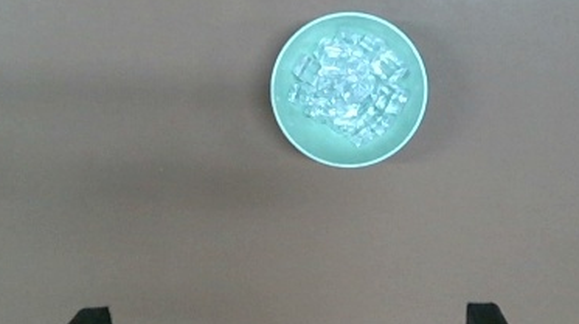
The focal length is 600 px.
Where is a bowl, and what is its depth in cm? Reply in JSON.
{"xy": [311, 137], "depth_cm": 54.9}
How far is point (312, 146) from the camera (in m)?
0.542
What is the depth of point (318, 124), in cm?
55.3
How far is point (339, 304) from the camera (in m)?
0.602
